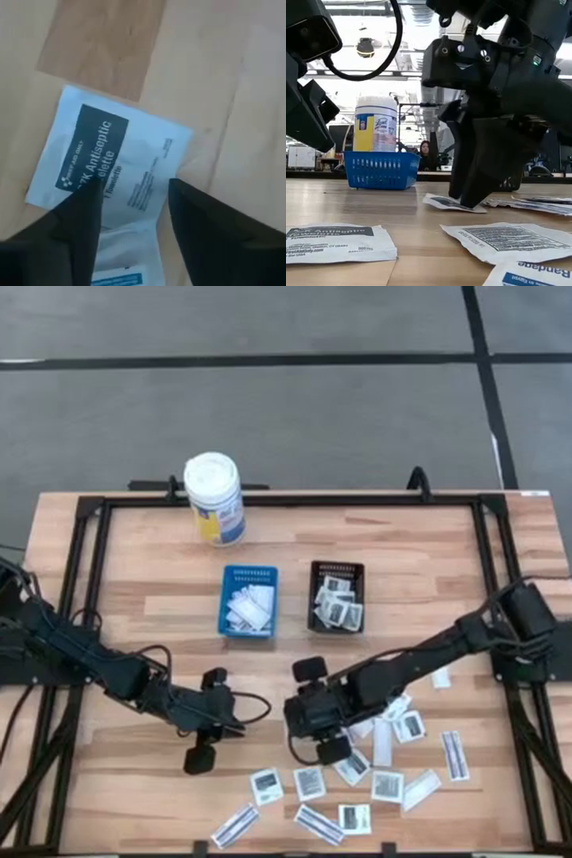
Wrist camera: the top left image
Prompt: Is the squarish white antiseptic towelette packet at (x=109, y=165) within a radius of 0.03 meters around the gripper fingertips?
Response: Yes

